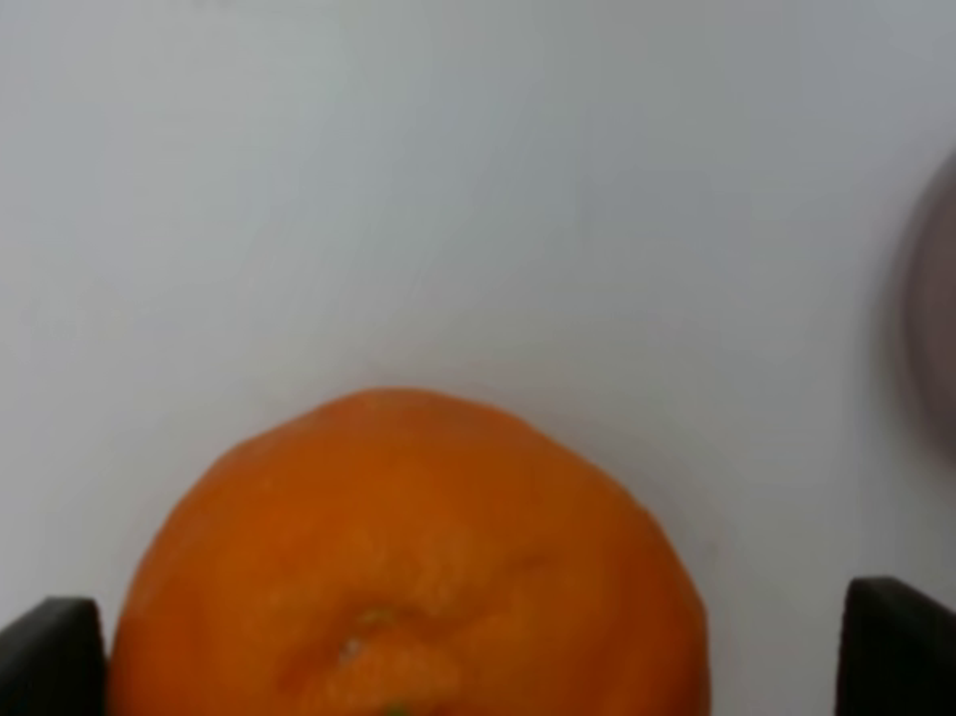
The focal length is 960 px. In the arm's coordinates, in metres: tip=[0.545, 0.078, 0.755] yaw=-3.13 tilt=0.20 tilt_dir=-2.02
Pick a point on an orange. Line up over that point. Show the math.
Orange: pixel (412, 580)
Going straight down, the gripper lands at: (477, 640)
Gap right in the picture ≈ -0.010 m
Gap up in the picture ≈ 0.017 m
Picture right, in the arm's axes = (cos(yaw), sin(yaw)) = (cos(-3.13), sin(-3.13)) = (-1.000, -0.012)
Picture up, in the arm's axes = (-sin(yaw), cos(yaw)) = (0.012, -1.000)
Move = gap right × picture right + gap up × picture up = -0.010 × (-1.000, -0.012) + 0.017 × (0.012, -1.000) = (0.010, -0.017) m
New position = tip + move = (0.545, 0.078) + (0.010, -0.017) = (0.555, 0.061) m
Distance to move = √(0.010² + (-0.017)²) = 0.01972 m
Lined up before moving (within 0.02 m)? 0.01972 < 0.02, so yes
